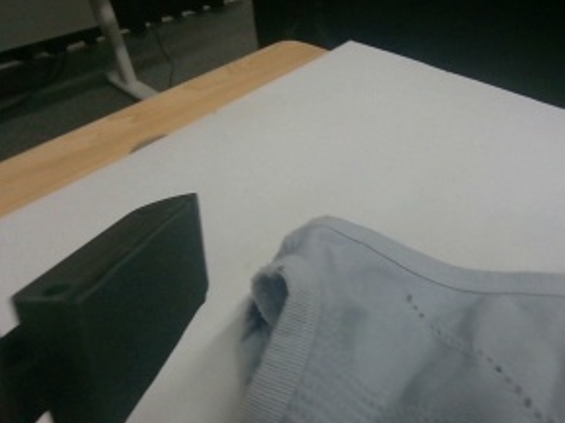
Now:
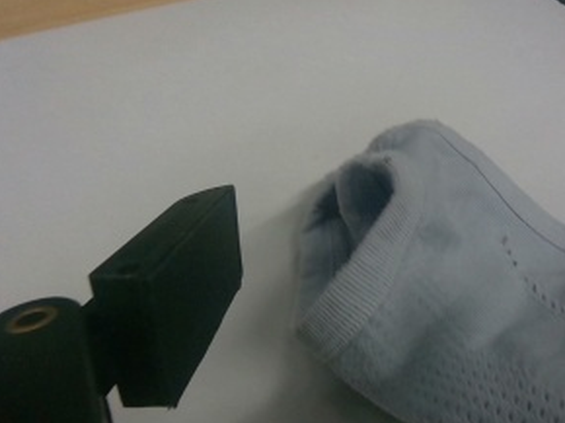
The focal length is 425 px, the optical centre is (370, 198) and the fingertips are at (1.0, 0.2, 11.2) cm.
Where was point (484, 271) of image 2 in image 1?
[392, 331]
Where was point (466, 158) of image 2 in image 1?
[356, 241]
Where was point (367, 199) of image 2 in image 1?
[275, 304]
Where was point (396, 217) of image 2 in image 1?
[294, 314]
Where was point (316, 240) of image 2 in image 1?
[255, 344]
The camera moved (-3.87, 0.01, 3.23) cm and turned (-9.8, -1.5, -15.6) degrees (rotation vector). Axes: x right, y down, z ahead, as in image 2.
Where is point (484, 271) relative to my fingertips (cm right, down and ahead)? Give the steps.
Match in image 1: (392, 331)
Lens distortion: small
Without the rotation = (392, 331) rotated by (9.8, 1.5, 15.6) degrees = (376, 258)
Shift in x = 376 − 484 = -108 px
Pixels from centre = 376 − 370 = 6 px
Depth = (focal length × move right − pixels from centre × move ahead) ÷ shift = (425 × (-3.87) − 6 × 3.23) ÷ (-108) = (-1644.75 − 19.38) ÷ (-108) = -1664.13 ÷ (-108) = 15.4 cm
Right of the camera = (x − centre x) × depth ÷ focal length = (484 − 370) × 15.4 ÷ 425 = 4.1 cm
Down from the camera = (y − centre y) × depth ÷ focal length = (271 − 198) × 15.4 ÷ 425 = 2.6 cm
Offset = (right, down, depth) − fingertips = (4.1, 2.6, 15.4) − (1.0, 0.2, 11.2) = (3.1, 2.4, 4.2) cm
Is that point where the fingertips would close? no
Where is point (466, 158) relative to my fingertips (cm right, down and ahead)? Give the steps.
Match in image 1: (356, 241)
Lens distortion: small
Without the rotation = (356, 241) rotated by (9.8, 1.5, 15.6) degrees = (366, 165)
Shift in x = 366 − 466 = -100 px
Pixels from centre = 366 − 370 = -4 px
Depth = (focal length × move right − pixels from centre × move ahead) ÷ shift = (425 × (-3.87) − (-4) × 3.23) ÷ (-100) = (-1644.75 − (-12.92)) ÷ (-100) = -1631.83 ÷ (-100) = 16.3 cm
Right of the camera = (x − centre x) × depth ÷ focal length = (466 − 370) × 16.3 ÷ 425 = 3.7 cm
Down from the camera = (y − centre y) × depth ÷ focal length = (158 − 198) × 16.3 ÷ 425 = -1.5 cm
Offset = (right, down, depth) − fingertips = (3.7, -1.5, 16.3) − (1.0, 0.2, 11.2) = (2.7, -1.7, 5.1) cm
Is that point where the fingertips would close? no
